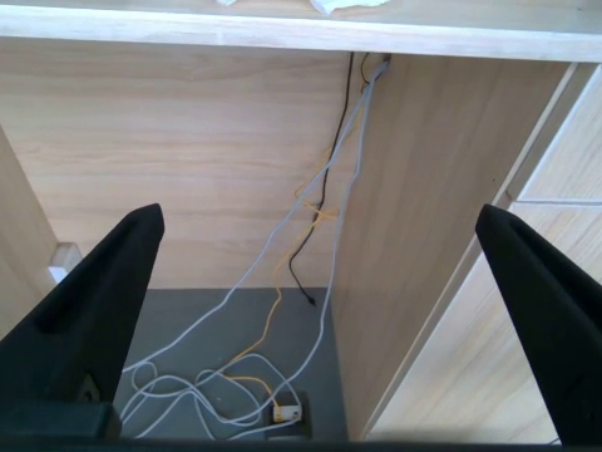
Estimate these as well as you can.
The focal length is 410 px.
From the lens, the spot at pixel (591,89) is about 29 cm away.
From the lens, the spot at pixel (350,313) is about 102 cm away.
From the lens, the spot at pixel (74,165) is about 95 cm away.
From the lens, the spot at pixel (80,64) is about 80 cm away.
